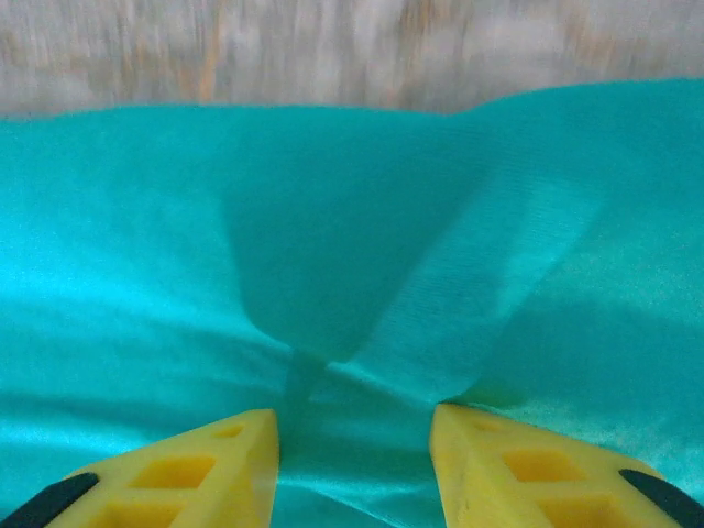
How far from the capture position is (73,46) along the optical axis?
85 millimetres

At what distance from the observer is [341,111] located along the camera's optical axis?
0.07 meters

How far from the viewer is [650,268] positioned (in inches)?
2.90

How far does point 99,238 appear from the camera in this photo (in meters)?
0.09

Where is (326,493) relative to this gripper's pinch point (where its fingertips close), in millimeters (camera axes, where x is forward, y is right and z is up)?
(6, -7, -18)

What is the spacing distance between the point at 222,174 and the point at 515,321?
0.06 metres

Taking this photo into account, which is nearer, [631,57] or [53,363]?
[631,57]

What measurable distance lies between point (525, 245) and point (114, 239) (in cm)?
7.8

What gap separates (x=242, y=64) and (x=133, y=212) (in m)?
0.04

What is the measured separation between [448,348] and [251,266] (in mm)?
41

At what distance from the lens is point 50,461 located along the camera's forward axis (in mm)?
110

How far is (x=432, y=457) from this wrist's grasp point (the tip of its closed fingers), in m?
0.02

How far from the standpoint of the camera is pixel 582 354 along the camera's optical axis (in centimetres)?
8.0

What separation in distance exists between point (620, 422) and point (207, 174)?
0.09m

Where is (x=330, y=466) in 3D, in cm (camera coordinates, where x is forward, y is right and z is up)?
(9.5, -0.5, -4.5)

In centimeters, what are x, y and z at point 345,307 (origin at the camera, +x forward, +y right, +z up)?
(8.4, -0.1, -0.8)

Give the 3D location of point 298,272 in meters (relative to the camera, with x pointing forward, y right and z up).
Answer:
(0.082, -0.010, -0.001)

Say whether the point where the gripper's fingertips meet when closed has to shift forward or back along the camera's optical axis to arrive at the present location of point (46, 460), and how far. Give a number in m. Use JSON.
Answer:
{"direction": "forward", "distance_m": 0.018}

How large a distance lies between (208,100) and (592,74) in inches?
2.73

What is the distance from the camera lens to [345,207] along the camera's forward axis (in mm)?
78

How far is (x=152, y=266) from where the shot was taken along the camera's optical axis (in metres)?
0.09

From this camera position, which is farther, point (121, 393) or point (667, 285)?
point (121, 393)

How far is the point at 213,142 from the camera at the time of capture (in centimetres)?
7.8

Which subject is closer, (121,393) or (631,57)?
(631,57)

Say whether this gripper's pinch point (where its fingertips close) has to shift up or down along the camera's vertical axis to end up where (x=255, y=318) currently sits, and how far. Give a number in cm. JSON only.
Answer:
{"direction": "up", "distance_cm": 2.5}
